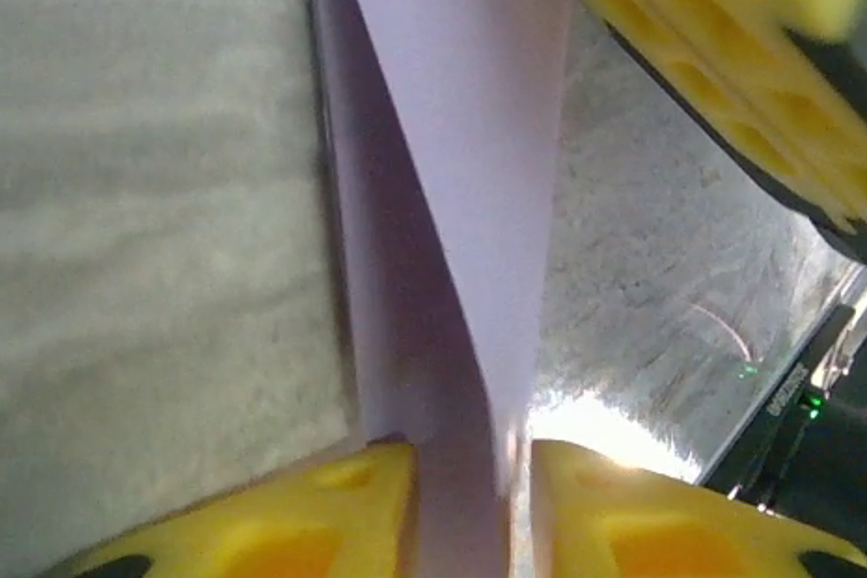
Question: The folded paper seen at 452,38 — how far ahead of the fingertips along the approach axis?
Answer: 10 mm.

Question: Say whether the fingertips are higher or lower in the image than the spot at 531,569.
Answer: Higher.

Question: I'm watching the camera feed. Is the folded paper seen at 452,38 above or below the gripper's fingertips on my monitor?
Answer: Above.

